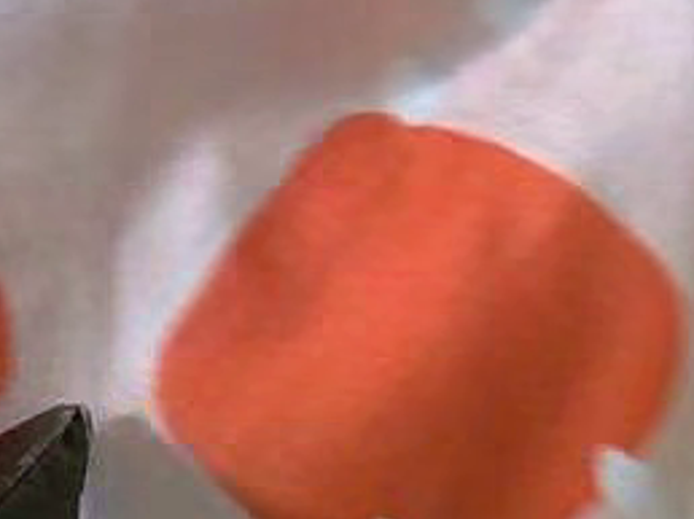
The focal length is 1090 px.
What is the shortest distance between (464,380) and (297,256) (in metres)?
0.024

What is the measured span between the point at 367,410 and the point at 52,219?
1.58 inches

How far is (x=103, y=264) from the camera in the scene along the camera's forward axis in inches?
4.43

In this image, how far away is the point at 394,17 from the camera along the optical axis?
0.127 metres

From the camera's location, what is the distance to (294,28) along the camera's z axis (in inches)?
4.82

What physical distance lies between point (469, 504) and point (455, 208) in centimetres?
3.4

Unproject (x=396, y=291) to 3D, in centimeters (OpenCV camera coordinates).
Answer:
(0.6, 0.4, 12.6)

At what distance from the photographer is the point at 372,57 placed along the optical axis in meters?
0.127

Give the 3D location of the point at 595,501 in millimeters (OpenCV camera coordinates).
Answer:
(28, 27, 123)

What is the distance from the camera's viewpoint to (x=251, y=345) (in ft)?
0.390

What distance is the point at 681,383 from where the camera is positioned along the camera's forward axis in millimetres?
127

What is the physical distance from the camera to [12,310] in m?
0.110

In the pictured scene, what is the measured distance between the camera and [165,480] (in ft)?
0.373

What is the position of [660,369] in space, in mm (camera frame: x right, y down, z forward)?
(36, 13, 127)

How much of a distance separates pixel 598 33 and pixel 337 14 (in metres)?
0.033

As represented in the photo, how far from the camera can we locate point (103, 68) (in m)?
0.112

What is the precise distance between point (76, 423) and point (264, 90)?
0.044 m

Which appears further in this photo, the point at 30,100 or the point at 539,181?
the point at 539,181
